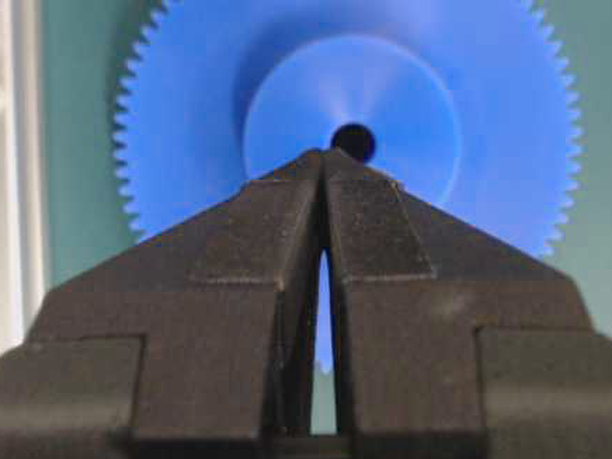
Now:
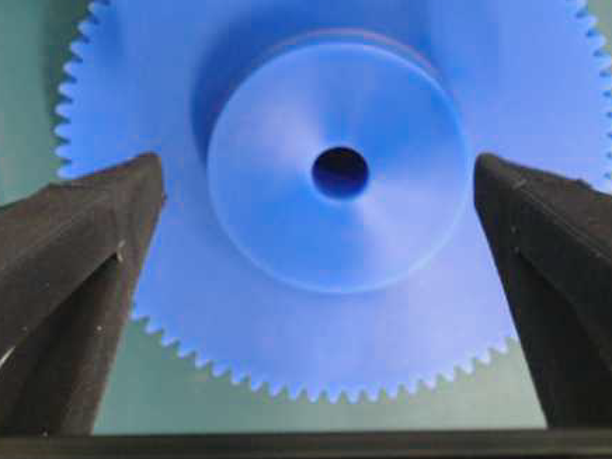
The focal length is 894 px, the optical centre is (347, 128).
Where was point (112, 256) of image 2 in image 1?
on the gripper
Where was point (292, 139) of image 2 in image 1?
[319, 111]
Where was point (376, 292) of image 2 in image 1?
hidden
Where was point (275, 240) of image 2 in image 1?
hidden
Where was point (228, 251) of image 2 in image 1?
hidden
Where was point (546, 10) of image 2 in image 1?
[523, 36]
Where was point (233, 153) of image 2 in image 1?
[269, 122]
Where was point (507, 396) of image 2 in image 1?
hidden
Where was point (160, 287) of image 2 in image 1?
hidden
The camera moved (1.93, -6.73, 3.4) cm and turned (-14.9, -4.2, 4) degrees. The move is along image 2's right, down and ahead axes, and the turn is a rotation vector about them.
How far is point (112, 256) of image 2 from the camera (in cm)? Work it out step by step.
Match in image 1: it moves with the camera, so can't triangulate
Depth ≈ 14.2 cm
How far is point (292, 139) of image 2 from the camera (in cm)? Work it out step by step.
Match in image 1: (319, 111)
Lens distortion: small
With the camera's turn undone = (319, 111) rotated by (14.9, 4.2, -4) degrees = (376, -128)
Disparity in y = -128 - 139 = -267 px
Pixels from centre = -128 - 128 = -256 px
Depth = (focal length × move down - pixels from centre × move ahead) / disparity = (894 × (-6.73) - (-256) × 3.4) / (-267) = (-6016.62 - (-870.4)) / (-267) = -5146.22 / (-267) = 19.3 cm
